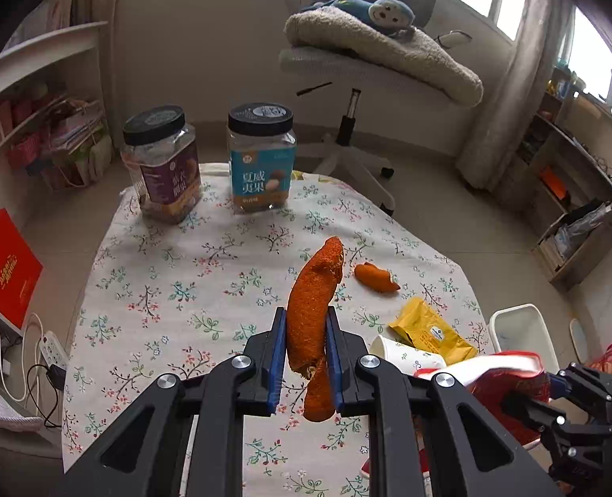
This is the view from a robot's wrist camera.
[request] Camera distance of the surface at x=304, y=169, in cm? Format: JSON
[reply] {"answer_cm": 98.9}
[request] How far off is the surface at x=466, y=211 from the surface at x=207, y=211, in cm? Format: JSON
[reply] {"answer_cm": 120.9}
[request] From where the camera stands, is the surface at x=375, y=336 or the surface at x=207, y=211 closer? Format: JSON
[reply] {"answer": "surface at x=375, y=336"}
[request] Which is closest to the camera between the surface at x=387, y=148 and the surface at x=369, y=268? Format: JSON
[reply] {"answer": "surface at x=369, y=268"}
[request] In terms of depth, which comes first from the camera: the surface at x=265, y=175 or the surface at x=466, y=211? Format: JSON
[reply] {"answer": "surface at x=265, y=175"}
